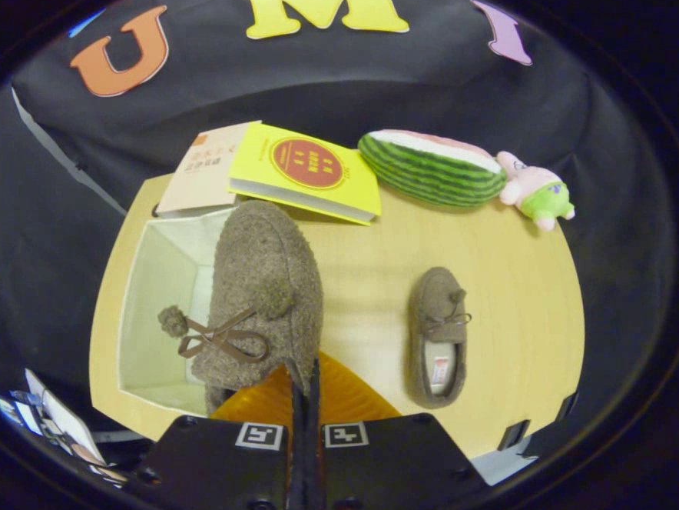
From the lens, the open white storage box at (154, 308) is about 0.273 m away.
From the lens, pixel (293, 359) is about 0.113 m away.
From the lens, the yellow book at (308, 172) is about 0.393 m away.
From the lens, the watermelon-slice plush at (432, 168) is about 0.374 m away.
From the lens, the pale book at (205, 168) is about 0.398 m away.
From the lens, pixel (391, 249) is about 0.431 m away.
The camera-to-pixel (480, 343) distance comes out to 0.345 m.
